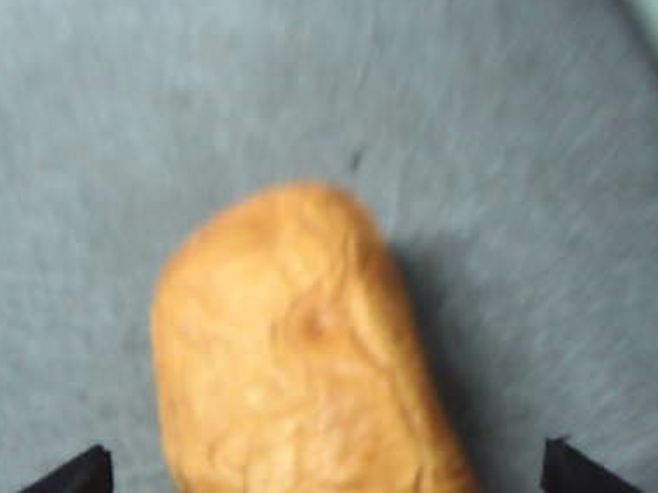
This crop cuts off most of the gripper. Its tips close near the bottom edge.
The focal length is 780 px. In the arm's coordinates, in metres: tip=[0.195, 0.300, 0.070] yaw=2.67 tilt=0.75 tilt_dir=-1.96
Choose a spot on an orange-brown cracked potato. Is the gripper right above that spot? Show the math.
Orange-brown cracked potato: at (330, 492)
Where the gripper would land: (332, 470)
Error right in the picture: about 0.000 m
Error up in the picture: about -0.004 m
Picture right, in the arm's axes = (cos(yaw), sin(yaw)) = (cos(2.67), sin(2.67)) = (-0.891, 0.454)
Picture up, in the arm's axes = (-sin(yaw), cos(yaw)) = (-0.454, -0.891)
Move = error right * picture right + error up * picture up = 0.000 * (-0.891, 0.454) + (-0.004) * (-0.454, -0.891) = (0.002, 0.004) m
Goal = tip + move = (0.195, 0.300) + (0.002, 0.004) = (0.197, 0.304) m
Length of the move = sqrt(0.002^2 + 0.004^2) = 0.004 m
Lined up (within 0.02 m)? 0.004 < 0.02, so yes
